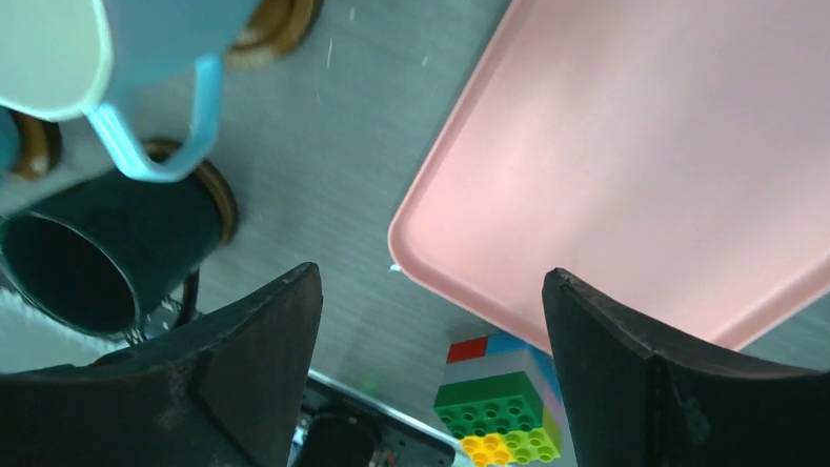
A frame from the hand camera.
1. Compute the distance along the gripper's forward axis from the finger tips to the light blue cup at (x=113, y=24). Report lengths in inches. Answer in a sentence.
Ignoring sideways offset, the light blue cup at (x=113, y=24) is ahead of the fingertips along the gripper's pointing direction by 1.9 in.
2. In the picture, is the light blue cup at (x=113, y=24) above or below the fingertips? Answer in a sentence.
The light blue cup at (x=113, y=24) appears above the fingertips in the picture.
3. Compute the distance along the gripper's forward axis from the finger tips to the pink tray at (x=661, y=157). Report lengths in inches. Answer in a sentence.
Ignoring sideways offset, the pink tray at (x=661, y=157) is ahead of the fingertips along the gripper's pointing direction by 3.7 in.
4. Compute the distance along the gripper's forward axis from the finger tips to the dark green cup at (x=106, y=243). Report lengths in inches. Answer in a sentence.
Ignoring sideways offset, the dark green cup at (x=106, y=243) is ahead of the fingertips along the gripper's pointing direction by 2.4 in.
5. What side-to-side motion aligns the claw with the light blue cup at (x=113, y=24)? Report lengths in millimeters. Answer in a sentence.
With respect to the gripper tips, the lateral displacement of the light blue cup at (x=113, y=24) is 94 mm to the left.
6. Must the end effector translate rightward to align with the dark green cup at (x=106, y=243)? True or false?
false
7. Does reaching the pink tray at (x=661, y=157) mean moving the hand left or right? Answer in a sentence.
To line up with the pink tray at (x=661, y=157), the gripper must shift right.
